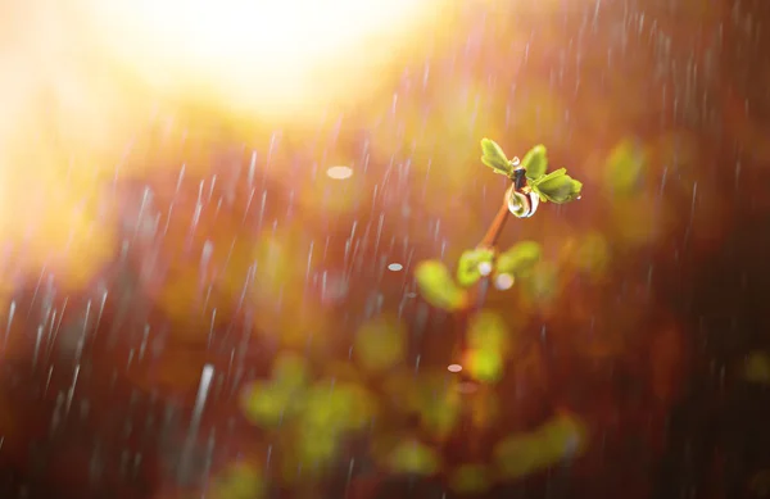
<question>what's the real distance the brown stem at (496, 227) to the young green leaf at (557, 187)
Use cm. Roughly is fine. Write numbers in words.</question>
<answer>two centimetres</answer>
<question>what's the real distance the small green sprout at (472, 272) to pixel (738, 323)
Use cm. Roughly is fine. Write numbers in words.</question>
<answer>six centimetres</answer>
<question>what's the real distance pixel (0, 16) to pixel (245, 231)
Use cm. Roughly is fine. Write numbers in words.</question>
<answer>seven centimetres</answer>
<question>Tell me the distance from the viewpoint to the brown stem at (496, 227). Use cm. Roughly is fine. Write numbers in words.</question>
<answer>twenty-two centimetres</answer>
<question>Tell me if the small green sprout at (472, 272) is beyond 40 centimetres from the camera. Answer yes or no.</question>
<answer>no</answer>
